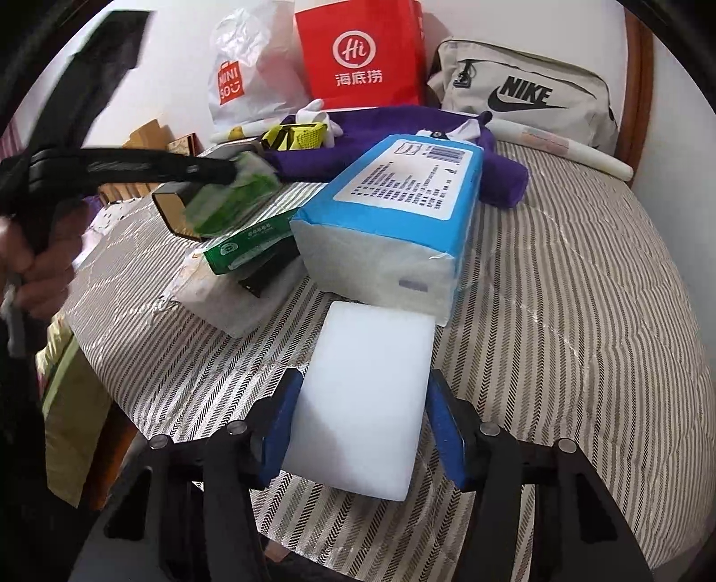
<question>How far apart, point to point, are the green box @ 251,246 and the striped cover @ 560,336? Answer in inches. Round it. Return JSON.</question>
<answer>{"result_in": 9}</answer>
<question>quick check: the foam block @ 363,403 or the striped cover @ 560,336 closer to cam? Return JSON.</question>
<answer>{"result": "foam block"}</answer>
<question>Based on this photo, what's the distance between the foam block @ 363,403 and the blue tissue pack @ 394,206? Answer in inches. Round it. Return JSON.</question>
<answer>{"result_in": 4}</answer>
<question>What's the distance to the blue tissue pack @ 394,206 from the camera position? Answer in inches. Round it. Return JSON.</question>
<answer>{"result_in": 5}</answer>
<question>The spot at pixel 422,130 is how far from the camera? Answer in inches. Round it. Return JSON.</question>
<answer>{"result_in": 12}</answer>
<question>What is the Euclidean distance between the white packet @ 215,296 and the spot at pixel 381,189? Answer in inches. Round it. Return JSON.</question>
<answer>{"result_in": 6}</answer>
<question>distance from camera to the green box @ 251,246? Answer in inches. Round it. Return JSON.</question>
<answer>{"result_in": 8}</answer>
